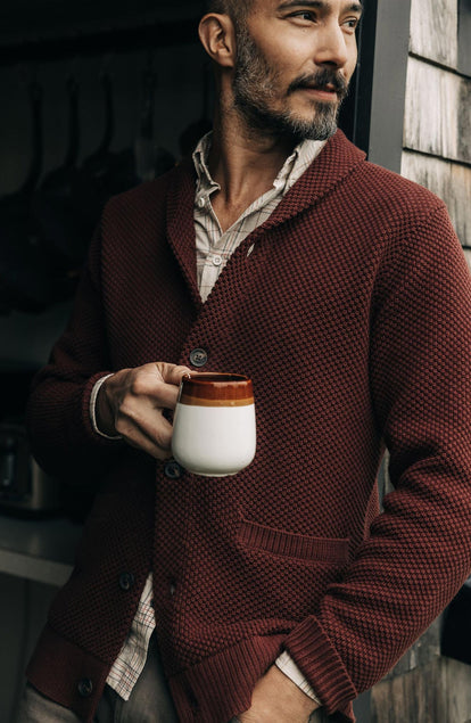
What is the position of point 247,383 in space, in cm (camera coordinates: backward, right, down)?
(-106, 1, 3)

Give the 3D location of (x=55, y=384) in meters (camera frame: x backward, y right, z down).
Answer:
(-1.53, -0.31, 0.04)

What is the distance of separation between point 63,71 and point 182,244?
1.63 meters

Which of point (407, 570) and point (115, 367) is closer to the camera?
point (407, 570)

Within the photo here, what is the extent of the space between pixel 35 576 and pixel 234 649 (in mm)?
876

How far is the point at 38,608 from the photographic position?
9.09ft

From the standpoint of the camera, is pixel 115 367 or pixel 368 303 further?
pixel 115 367

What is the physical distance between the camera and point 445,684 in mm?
1906

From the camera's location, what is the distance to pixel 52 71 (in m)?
2.78

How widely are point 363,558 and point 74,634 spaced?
19.0 inches

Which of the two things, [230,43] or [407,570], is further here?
[230,43]

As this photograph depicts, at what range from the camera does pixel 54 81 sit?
2.80 metres

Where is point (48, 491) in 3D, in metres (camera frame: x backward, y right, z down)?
(-2.28, -0.48, 0.33)

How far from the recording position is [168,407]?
46.6 inches

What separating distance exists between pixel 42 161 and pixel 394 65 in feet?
4.92

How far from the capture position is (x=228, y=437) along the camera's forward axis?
1.03m

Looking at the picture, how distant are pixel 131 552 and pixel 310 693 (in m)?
0.33

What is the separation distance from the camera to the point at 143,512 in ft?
4.37

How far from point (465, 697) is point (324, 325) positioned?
1143 millimetres

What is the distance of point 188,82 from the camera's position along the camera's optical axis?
2.54 metres

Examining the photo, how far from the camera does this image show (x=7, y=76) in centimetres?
289
